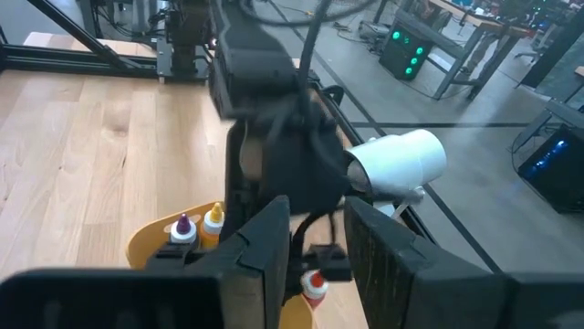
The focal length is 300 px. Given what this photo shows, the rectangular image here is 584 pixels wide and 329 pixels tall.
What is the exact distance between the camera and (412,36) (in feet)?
10.373

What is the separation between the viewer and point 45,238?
38.2 cm

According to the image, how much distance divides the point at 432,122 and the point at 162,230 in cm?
286.1

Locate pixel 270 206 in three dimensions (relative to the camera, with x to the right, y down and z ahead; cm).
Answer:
(-0.6, 1.4, 9.5)

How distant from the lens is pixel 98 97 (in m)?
0.614

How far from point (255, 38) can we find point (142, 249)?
26.2cm

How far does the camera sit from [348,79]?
304.1 cm

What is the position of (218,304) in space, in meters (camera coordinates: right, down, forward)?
(-0.009, 0.017, 0.035)

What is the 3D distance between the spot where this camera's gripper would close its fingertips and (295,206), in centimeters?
8.5

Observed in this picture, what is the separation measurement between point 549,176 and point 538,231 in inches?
21.50

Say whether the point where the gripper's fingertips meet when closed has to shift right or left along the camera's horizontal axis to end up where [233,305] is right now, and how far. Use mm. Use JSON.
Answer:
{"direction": "left", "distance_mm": 18}

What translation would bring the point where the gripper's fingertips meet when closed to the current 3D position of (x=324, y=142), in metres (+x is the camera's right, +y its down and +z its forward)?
(0.012, -0.033, 0.097)

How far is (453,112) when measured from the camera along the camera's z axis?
3.029 metres

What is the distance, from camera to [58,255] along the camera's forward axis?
371mm

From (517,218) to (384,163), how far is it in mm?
2123

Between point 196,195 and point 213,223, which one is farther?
point 196,195

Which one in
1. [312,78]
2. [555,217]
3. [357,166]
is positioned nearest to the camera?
[357,166]

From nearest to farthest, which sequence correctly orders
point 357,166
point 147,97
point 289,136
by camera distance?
point 289,136, point 357,166, point 147,97

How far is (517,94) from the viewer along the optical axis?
3.893 meters

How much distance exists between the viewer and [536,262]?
5.684 ft

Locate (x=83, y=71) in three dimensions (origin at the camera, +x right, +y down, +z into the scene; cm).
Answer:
(-46.2, -20.4, 65.8)

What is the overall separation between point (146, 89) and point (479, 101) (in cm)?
376.3

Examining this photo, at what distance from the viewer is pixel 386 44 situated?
347.3 centimetres

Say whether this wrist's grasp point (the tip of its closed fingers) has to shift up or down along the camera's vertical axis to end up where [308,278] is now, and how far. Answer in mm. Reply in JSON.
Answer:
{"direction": "down", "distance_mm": 105}

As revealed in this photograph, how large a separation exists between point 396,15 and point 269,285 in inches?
154.74

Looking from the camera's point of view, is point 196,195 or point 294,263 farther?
point 196,195

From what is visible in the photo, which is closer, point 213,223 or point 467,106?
point 213,223
